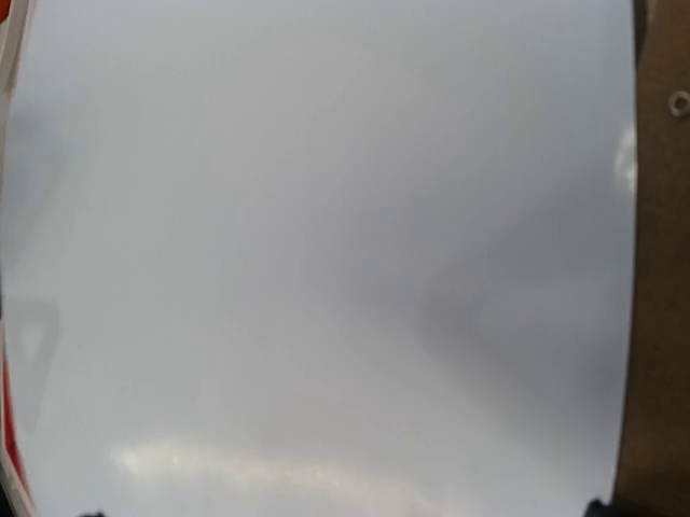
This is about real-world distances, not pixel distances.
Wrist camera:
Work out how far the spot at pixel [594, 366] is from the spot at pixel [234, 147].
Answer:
around 13.6 centimeters
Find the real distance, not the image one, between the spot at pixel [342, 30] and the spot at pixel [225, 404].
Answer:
around 12.8 centimeters
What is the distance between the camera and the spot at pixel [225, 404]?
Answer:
around 18.6 centimeters
